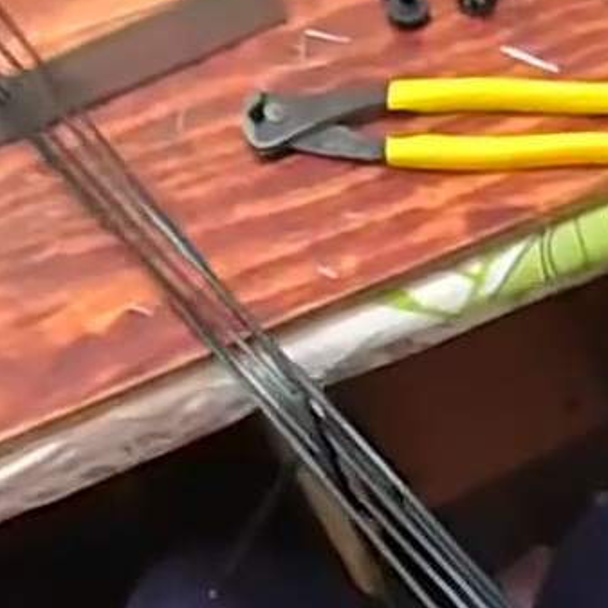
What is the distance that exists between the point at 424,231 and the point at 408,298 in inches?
1.22

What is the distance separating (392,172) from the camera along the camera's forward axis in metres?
0.48

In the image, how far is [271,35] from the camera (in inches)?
20.82

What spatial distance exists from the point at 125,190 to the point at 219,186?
0.04m

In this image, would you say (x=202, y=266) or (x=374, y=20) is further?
(x=374, y=20)

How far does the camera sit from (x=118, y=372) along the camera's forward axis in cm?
46.0

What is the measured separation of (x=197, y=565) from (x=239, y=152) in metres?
0.28

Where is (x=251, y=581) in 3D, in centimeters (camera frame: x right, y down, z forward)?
(-2.8, 15.2, 66.2)

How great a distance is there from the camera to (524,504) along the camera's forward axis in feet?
3.76

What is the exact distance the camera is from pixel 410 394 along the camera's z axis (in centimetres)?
128.2

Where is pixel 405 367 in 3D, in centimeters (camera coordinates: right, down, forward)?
(11.2, 6.9, 128.5)

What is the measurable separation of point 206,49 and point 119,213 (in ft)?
0.32

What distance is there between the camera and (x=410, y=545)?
1.377 feet

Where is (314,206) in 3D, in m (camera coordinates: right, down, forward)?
(0.005, -0.040, 0.480)

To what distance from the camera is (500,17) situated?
1.688 feet

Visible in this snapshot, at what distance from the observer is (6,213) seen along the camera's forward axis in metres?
0.50

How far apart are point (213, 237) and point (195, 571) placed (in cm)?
26.8

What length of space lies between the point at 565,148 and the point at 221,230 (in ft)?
0.48

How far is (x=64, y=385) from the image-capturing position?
0.46 meters
